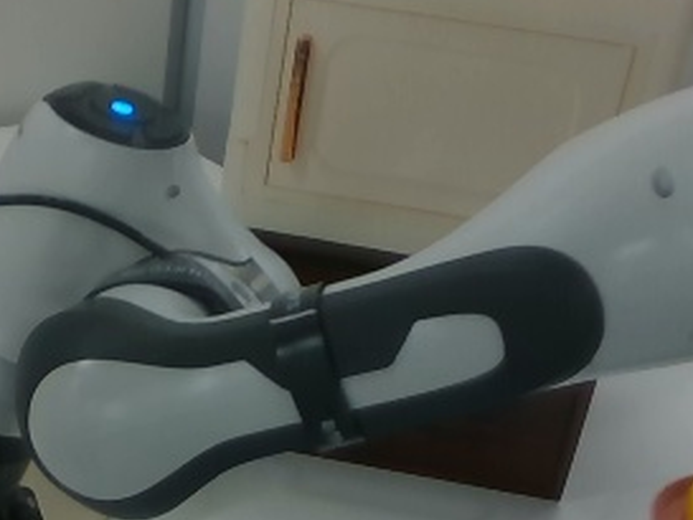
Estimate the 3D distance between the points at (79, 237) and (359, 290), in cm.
16.3
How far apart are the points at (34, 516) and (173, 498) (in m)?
0.244
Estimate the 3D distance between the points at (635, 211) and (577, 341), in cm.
5.4
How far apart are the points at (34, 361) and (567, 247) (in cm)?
23.1
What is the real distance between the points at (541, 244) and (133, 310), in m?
0.177
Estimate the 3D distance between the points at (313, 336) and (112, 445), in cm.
10.0
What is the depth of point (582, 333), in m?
0.599
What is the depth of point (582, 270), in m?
0.596
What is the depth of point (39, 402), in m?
0.673
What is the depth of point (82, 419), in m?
0.662
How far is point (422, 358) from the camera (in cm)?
61.4
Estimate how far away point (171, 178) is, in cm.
72.1
